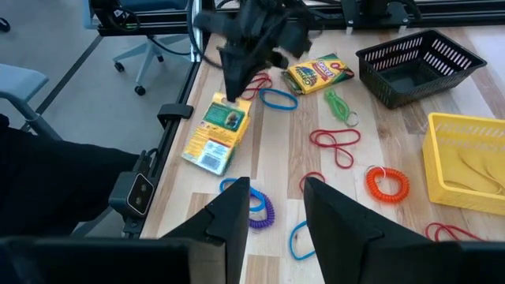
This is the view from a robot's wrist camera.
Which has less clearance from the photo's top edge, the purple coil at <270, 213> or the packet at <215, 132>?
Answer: The packet
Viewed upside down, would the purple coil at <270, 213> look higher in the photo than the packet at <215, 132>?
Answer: Yes
